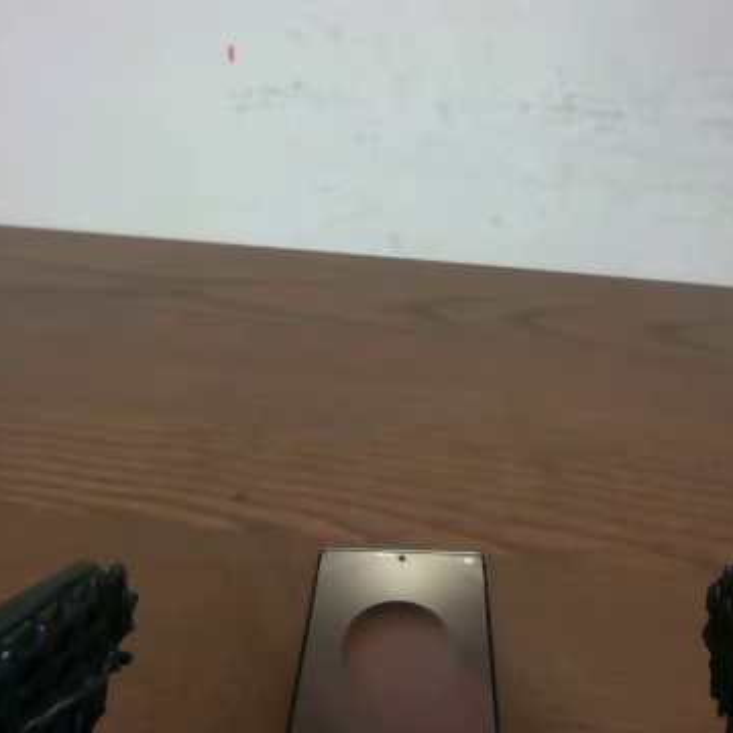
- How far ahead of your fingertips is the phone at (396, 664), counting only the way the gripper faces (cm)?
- It's 11.5 cm.
